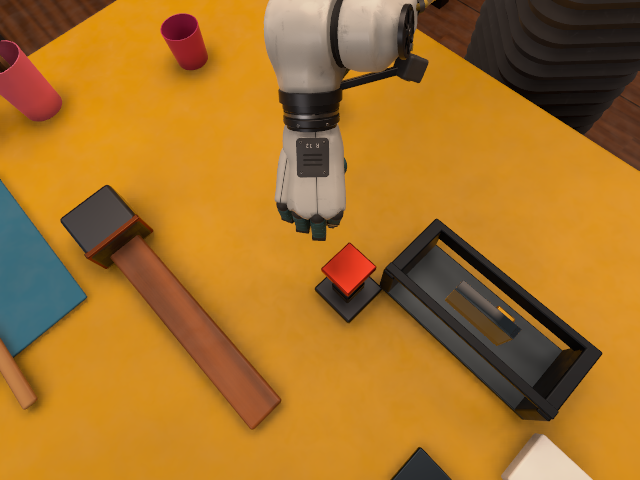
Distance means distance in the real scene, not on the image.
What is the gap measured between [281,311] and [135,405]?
261mm

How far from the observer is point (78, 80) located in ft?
2.90

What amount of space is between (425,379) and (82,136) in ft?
2.60

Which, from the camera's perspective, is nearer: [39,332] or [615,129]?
[39,332]

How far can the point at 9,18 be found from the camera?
1.40 meters

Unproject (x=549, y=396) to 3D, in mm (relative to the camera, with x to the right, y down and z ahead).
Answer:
(291, 198, 517)

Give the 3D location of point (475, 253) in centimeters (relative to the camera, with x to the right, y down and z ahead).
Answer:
(22.6, 2.0, 59.4)

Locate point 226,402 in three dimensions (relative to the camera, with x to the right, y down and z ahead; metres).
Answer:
(-0.141, 0.246, 0.618)

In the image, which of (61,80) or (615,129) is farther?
(615,129)

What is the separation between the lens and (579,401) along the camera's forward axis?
0.59 metres

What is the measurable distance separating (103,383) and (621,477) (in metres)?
0.76

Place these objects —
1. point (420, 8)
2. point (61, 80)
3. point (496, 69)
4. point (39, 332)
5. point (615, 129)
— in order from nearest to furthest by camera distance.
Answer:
1. point (420, 8)
2. point (39, 332)
3. point (61, 80)
4. point (496, 69)
5. point (615, 129)

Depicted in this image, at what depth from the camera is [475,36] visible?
1151 millimetres

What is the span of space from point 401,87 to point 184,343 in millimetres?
631

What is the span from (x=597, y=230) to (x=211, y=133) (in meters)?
0.72

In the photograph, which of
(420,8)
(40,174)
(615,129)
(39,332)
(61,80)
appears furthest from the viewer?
(615,129)

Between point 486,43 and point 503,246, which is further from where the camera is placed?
point 486,43

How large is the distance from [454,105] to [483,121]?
0.06 meters

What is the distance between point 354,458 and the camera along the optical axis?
57.9cm

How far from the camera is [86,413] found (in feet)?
2.04

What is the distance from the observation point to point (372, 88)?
0.83 m

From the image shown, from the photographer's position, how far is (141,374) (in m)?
0.64

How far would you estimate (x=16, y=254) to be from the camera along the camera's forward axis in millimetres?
724
